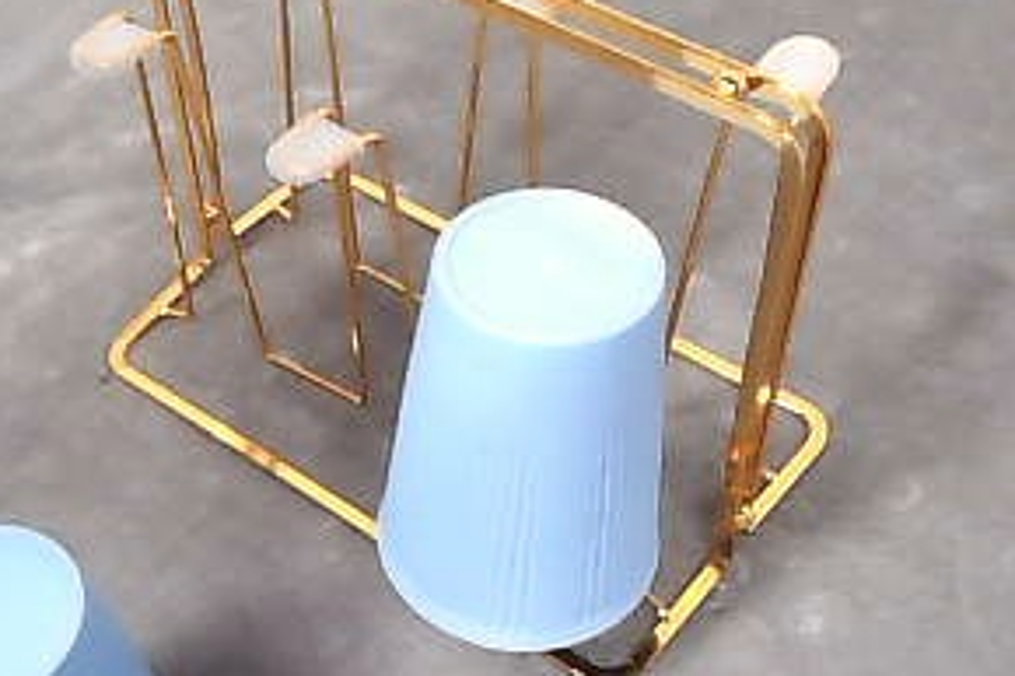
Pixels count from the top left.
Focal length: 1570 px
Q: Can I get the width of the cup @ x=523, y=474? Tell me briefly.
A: Best guess: 2.6 in.
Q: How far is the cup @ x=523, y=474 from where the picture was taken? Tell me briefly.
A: 15.2 in from the camera.
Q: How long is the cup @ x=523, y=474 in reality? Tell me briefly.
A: Estimated 4.8 in.
